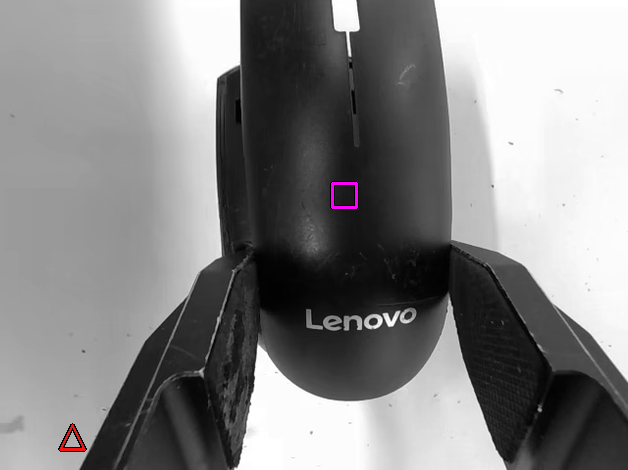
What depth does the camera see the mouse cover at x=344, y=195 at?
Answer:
~0.083m
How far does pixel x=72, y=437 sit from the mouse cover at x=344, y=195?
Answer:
~0.125m
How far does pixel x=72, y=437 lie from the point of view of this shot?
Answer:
~0.127m
